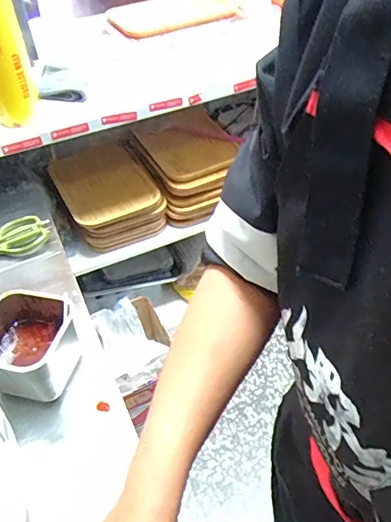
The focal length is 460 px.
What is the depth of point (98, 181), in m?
1.311
